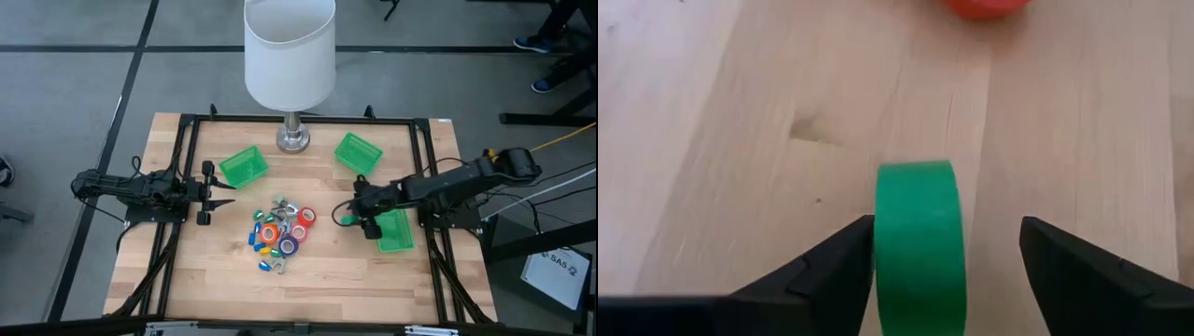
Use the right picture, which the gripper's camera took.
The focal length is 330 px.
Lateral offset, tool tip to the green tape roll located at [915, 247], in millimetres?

Just about 12 mm left.

